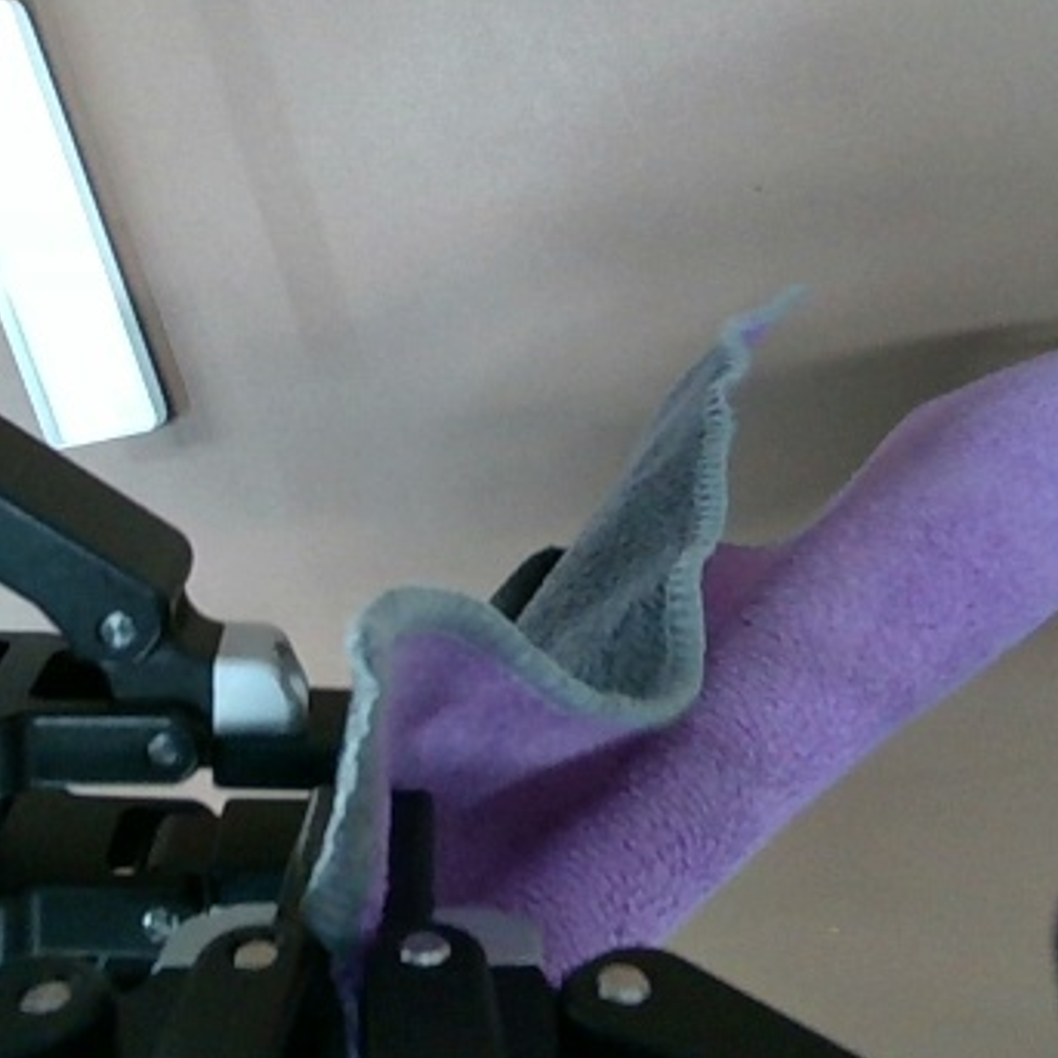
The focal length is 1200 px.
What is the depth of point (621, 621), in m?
0.218
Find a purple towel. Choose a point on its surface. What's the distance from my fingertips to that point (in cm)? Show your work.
Where the fingertips would meet: pixel (373, 846), depth ~ 16.4 cm
Purple towel: pixel (606, 785), depth ~ 20.1 cm
Forward = object depth - fingertip depth = 20.1 - 16.4 = 3.7 cm
Right of the fingertips ~ 3.7 cm
Down from the fingertips ~ 0.3 cm
Total distance = sqrt(forward**2 + right**2 + down**2) = sqrt(3.7**2 + 3.7**2 + 0.3**2) = 5.2 cm
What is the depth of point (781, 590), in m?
0.236
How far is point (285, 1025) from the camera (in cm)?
10.5
